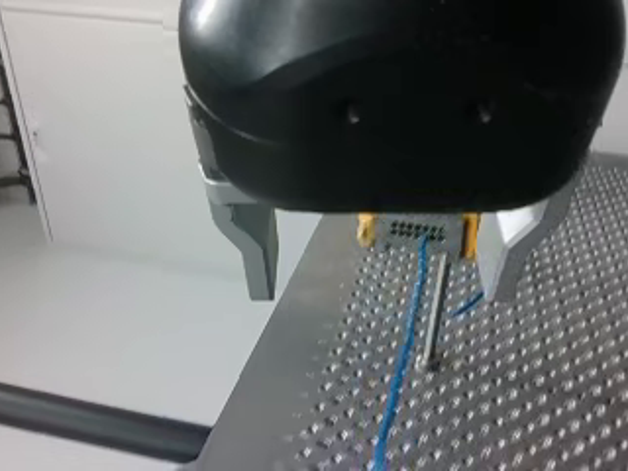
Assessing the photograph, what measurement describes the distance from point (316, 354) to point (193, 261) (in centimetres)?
133.9

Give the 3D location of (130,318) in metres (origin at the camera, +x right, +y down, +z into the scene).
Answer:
(-0.481, 0.220, 1.581)

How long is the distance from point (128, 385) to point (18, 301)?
473 mm

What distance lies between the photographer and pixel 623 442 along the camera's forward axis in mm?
389

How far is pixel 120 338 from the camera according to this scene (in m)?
1.517

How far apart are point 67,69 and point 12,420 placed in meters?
1.273

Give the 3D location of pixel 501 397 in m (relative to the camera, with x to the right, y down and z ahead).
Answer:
(0.134, 0.116, 0.420)

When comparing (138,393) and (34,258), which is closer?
(138,393)

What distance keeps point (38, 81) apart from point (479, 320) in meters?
1.429

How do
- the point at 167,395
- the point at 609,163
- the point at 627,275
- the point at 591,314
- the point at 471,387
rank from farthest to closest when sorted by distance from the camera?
the point at 167,395 → the point at 609,163 → the point at 627,275 → the point at 591,314 → the point at 471,387

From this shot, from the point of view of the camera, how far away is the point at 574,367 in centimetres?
44.9

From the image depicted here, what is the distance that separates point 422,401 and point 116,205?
145.1cm

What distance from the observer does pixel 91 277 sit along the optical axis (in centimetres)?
173.4

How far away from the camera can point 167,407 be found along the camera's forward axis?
1.339m

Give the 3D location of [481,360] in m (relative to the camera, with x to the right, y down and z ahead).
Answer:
(0.130, 0.096, 0.454)

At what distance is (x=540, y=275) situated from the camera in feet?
1.839

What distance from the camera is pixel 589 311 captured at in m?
0.514

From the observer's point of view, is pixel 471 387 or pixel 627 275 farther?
pixel 627 275

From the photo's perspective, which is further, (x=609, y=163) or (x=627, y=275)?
(x=609, y=163)

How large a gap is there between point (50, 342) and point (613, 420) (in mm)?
1403

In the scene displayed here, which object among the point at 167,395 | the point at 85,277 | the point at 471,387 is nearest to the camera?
the point at 471,387

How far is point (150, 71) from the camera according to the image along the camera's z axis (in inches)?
57.84

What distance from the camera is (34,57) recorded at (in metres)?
1.526
